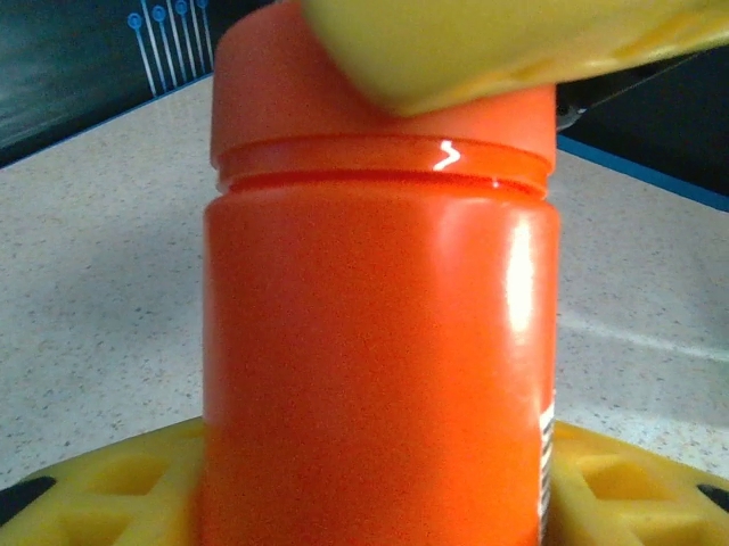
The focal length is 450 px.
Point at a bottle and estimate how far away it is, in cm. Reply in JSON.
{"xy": [376, 364], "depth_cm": 5.2}
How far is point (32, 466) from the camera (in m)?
0.27
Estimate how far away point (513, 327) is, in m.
0.06
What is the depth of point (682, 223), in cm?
51.3
